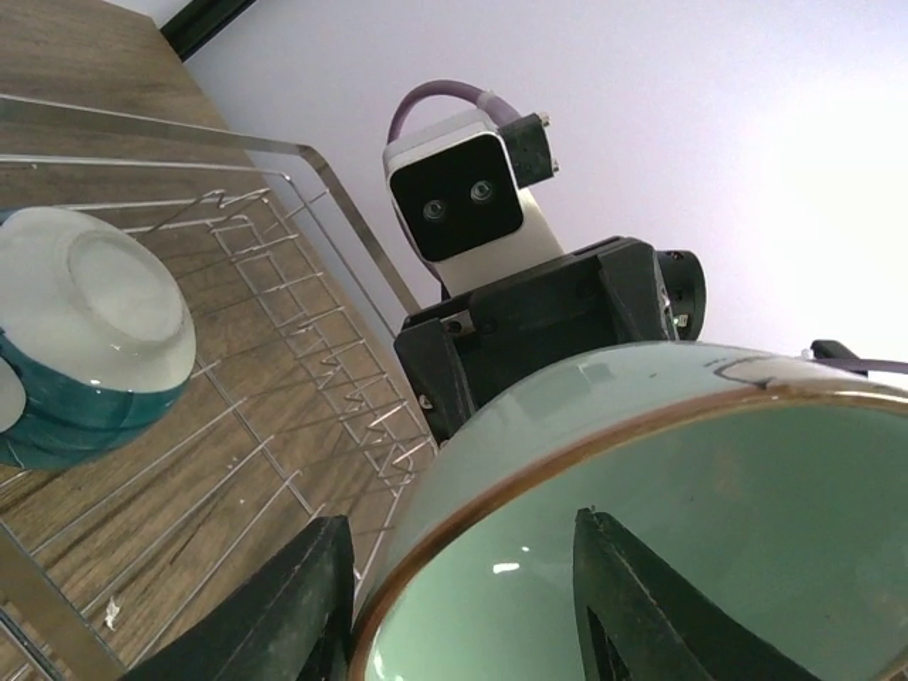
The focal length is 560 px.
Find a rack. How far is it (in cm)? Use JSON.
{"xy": [294, 412], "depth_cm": 46.0}
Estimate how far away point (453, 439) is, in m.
0.104
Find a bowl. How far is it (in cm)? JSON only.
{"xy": [95, 322], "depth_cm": 21.6}
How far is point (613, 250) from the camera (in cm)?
20.0
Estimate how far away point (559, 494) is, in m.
0.125
